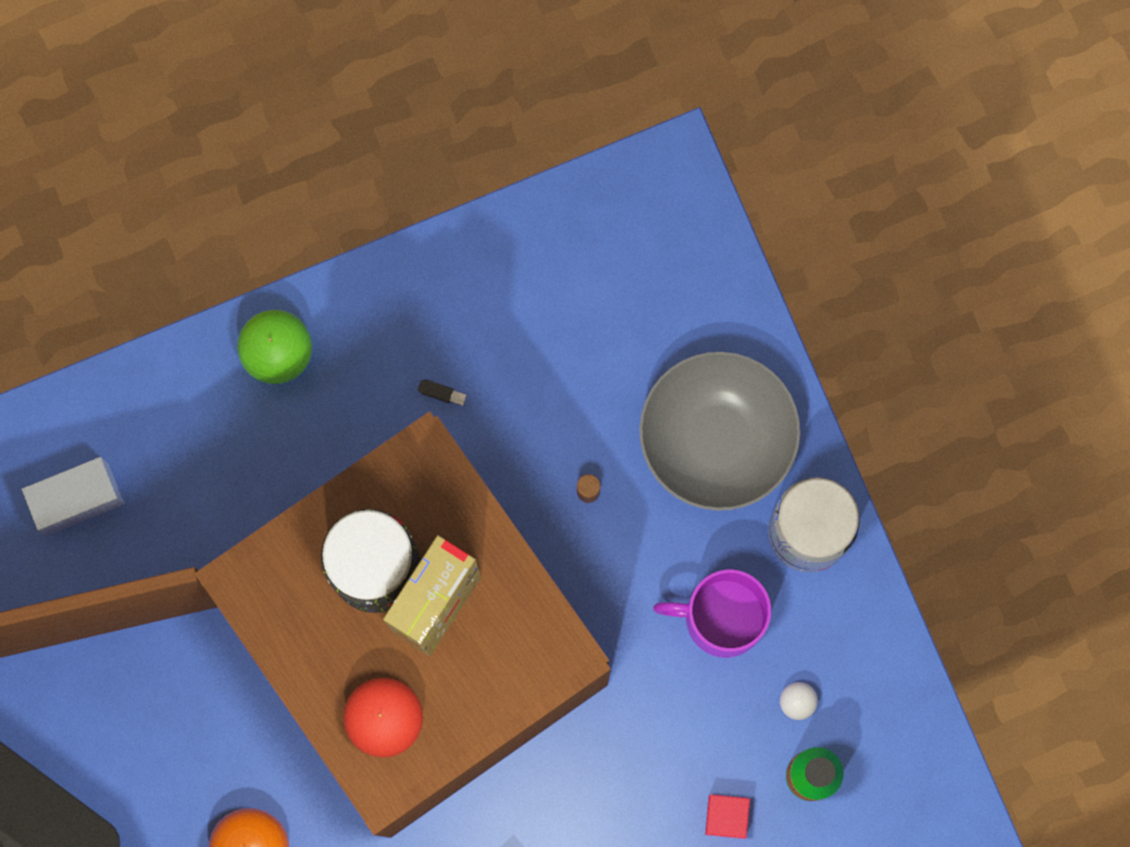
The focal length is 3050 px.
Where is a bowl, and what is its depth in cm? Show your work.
Pixel: (719, 431)
Endpoints: (639, 431), (799, 431)
Size in the image = 799 - 639 = 160 px
Actual size: about 16.9 cm
Depth = focal length * actual size / size in the image = 3050 * 16.9 / 160 = 322.2 cm
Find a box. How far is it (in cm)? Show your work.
Pixel: (433, 596)
Endpoints: (404, 640), (462, 552)
Size in the image = sqrt((462 - 404)^2 + (640 - 552)^2) = 105 px
Actual size: about 9.6 cm
Depth = focal length * actual size / size in the image = 3050 * 9.6 / 105 = 278.9 cm
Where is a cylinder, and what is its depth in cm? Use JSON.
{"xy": [589, 488], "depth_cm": 321.9}
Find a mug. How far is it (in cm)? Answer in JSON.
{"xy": [724, 613], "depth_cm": 324.6}
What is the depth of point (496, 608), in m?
2.970
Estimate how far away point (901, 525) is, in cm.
416.8
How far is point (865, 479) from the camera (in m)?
4.177
